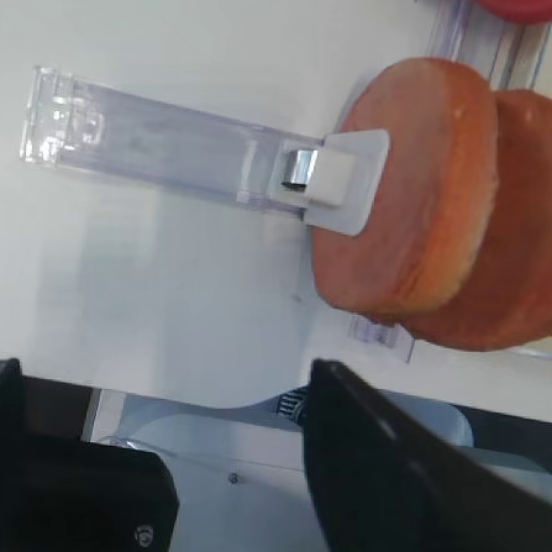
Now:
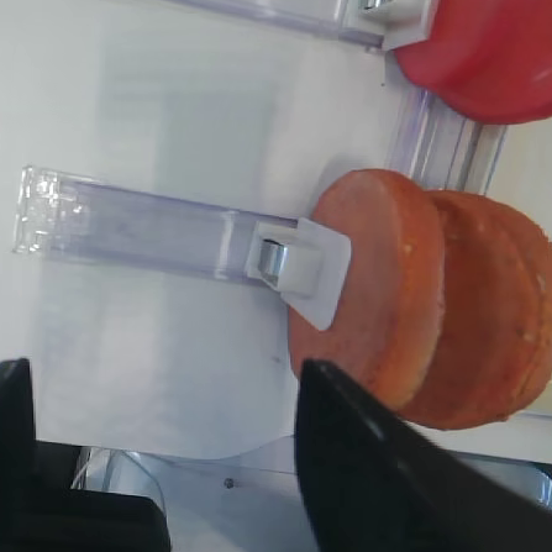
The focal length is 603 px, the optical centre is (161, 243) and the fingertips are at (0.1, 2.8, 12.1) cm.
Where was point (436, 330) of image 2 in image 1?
[489, 205]
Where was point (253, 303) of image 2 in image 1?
[275, 232]
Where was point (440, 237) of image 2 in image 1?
[493, 106]
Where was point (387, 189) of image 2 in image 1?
[432, 64]
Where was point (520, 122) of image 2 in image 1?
out of view
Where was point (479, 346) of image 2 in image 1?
[528, 246]
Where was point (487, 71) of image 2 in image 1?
out of view
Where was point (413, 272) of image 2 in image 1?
[463, 137]
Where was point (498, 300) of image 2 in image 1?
[549, 194]
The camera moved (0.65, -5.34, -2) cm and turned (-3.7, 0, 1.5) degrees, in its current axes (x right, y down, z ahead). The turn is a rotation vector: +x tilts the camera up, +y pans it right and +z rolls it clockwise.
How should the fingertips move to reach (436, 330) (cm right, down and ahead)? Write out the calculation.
In image 1: (489, 205)
Lens distortion: small
With the camera's turn undone = (489, 205) rotated by (3.7, 0, -1.5) degrees = (490, 157)
Disparity in y = 157 − 330 = -173 px
Pixels from centre = 157 − 243 = -86 px
Depth = (focal length × move down − pixels from centre × move ahead) ÷ disparity = (603 × (-5.34) − (-86) × (-2)) ÷ (-173) = (-3220.02 − 172) ÷ (-173) = -3392.02 ÷ (-173) = 19.6 cm
Right of the camera = (x − centre x) × depth ÷ focal length = (436 − 161) × 19.6 ÷ 603 = 8.9 cm
Down from the camera = (y − centre y) × depth ÷ focal length = (330 − 243) × 19.6 ÷ 603 = 2.8 cm
From the fingertips = (right, down, depth) − fingertips = (8.9, 2.8, 19.6) − (0.1, 2.8, 12.1) = (8.8, 0.0, 7.5) cm
Would closing now pinch that exact spot? no
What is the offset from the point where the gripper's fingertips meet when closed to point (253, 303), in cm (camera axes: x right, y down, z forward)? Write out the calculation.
In image 1: (275, 232)
Lens distortion: small
With the camera's turn undone = (275, 232) rotated by (3.7, 0, -1.5) degrees = (275, 190)
Disparity in y = 190 − 303 = -113 px
Pixels from centre = 190 − 243 = -53 px
Depth = (focal length × move down − pixels from centre × move ahead) ÷ disparity = (603 × (-5.34) − (-53) × (-2)) ÷ (-113) = (-3220.02 − 106) ÷ (-113) = -3326.02 ÷ (-113) = 29.4 cm
Right of the camera = (x − centre x) × depth ÷ focal length = (253 − 161) × 29.4 ÷ 603 = 4.5 cm
Down from the camera = (y − centre y) × depth ÷ focal length = (303 − 243) × 29.4 ÷ 603 = 2.9 cm
From the fingertips = (right, down, depth) − fingertips = (4.5, 2.9, 29.4) − (0.1, 2.8, 12.1) = (4.4, 0.1, 17.3) cm
Would closing now pinch that exact spot? no
